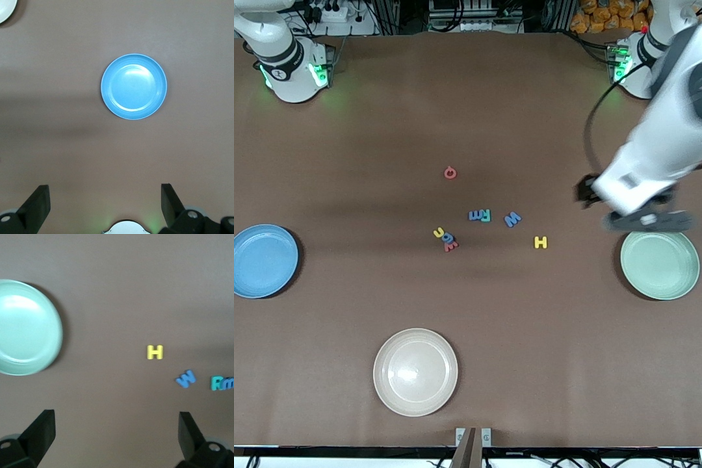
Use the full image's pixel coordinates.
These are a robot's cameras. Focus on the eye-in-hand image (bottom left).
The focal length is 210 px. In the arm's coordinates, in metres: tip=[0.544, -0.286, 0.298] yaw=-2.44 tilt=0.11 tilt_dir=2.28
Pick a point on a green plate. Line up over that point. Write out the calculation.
Green plate: at (12, 326)
Going straight down, the gripper lands at: (125, 343)
Error right in the image ≈ -0.242 m
Error up in the image ≈ 0.042 m
Image right, in the arm's axes = (cos(yaw), sin(yaw)) = (cos(-2.44), sin(-2.44)) = (-0.764, -0.645)
Image up, in the arm's axes = (-sin(yaw), cos(yaw)) = (0.645, -0.764)
Move = error right · image right + error up · image up = -0.242 · (-0.764, -0.645) + 0.042 · (0.645, -0.764) = (0.212, 0.124) m
New position = tip + move = (0.544, -0.286) + (0.212, 0.124) = (0.756, -0.162) m
Length of the move = √(0.212² + 0.124²) = 0.246 m
Lined up before the move (within 0.02 m)? 0.246 ≥ 0.02, so no
